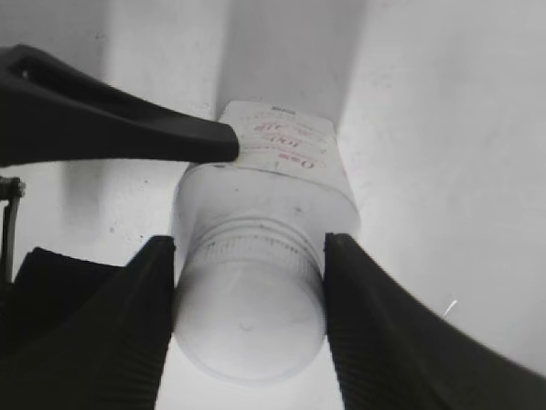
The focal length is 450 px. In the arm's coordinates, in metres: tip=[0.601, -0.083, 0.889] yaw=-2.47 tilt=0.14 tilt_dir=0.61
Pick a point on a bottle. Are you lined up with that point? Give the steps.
Bottle: pixel (254, 217)
Going straight down, the gripper lands at: (251, 268)
Offset right in the image ≈ 0.001 m
Offset up in the image ≈ 0.014 m
Image right, in the arm's axes = (cos(yaw), sin(yaw)) = (cos(-2.47), sin(-2.47)) = (-0.783, -0.622)
Image up, in the arm's axes = (-sin(yaw), cos(yaw)) = (0.622, -0.783)
Move = offset right · image right + offset up · image up = 0.001 · (-0.783, -0.622) + 0.014 · (0.622, -0.783) = (0.008, -0.012) m
New position = tip + move = (0.601, -0.083) + (0.008, -0.012) = (0.609, -0.095) m
Length of the move = √(0.008² + (-0.012)²) = 0.014 m
Lined up (within 0.02 m)? 0.014 < 0.02, so yes
